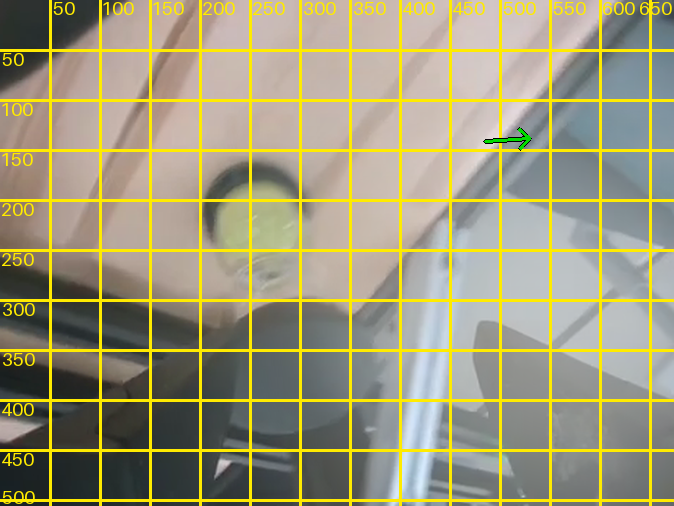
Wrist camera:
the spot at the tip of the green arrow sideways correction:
0.085 m to the right
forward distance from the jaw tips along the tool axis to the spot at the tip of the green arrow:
0.121 m
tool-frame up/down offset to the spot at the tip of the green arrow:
0.037 m up
